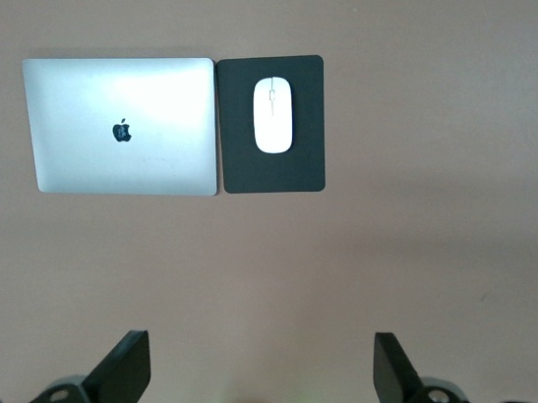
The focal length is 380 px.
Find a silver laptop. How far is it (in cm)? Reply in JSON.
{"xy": [121, 125], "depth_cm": 60.5}
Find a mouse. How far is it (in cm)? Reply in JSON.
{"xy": [272, 90], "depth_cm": 58.2}
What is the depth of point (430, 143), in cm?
59.2
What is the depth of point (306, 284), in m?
0.654
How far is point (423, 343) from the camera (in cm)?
66.8
